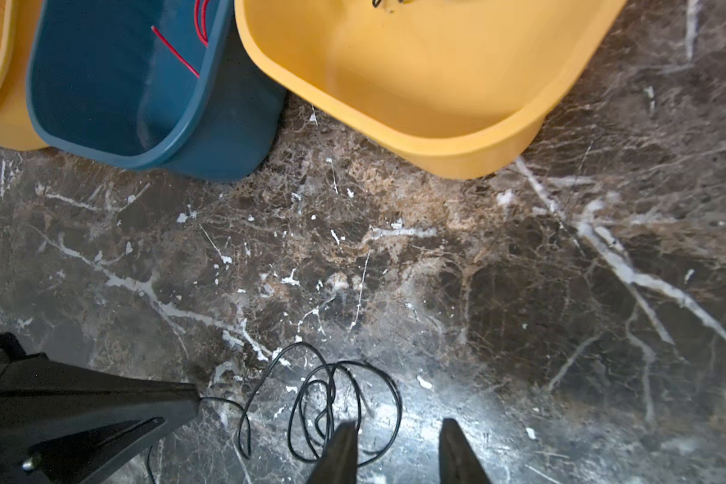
To center on the big yellow tray seen at (448, 75), the arm must translate right.
Along the tool axis, the big yellow tray seen at (448, 75) sits beyond the tool tip by 13.7 cm.
